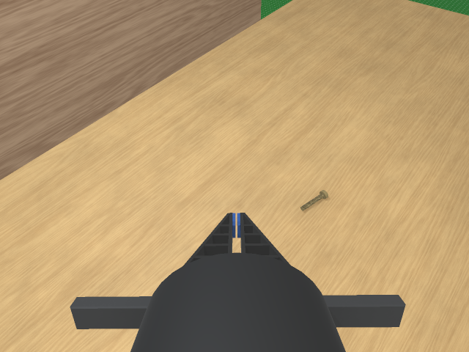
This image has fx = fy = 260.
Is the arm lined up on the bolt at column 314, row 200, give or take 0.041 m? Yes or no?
no
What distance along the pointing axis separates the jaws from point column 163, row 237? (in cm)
7.5 cm
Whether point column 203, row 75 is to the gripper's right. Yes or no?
no
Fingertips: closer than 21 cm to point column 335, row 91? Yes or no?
no
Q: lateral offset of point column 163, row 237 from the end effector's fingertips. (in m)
0.075 m left
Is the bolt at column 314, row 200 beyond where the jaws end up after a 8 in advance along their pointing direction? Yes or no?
no
